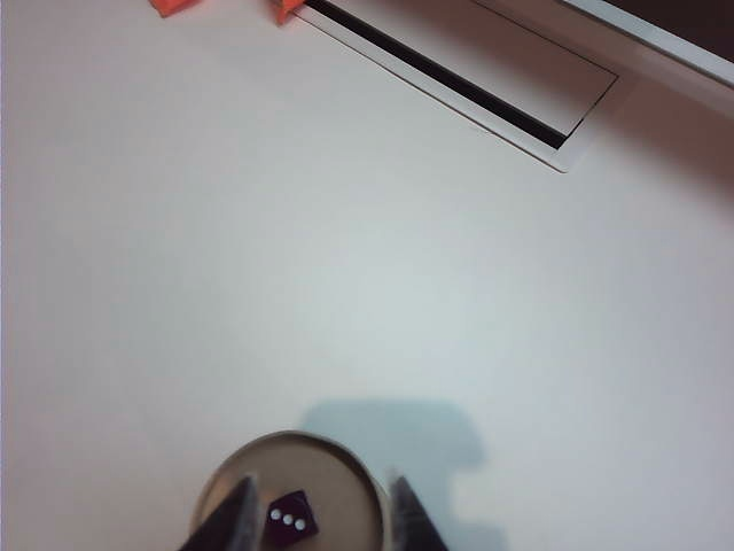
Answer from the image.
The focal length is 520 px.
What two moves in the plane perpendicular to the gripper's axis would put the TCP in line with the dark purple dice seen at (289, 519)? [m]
0.014 m to the left; 0.045 m down
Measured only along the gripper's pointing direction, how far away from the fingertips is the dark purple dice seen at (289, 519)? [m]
about 0.021 m
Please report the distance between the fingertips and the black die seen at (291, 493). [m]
about 0.055 m
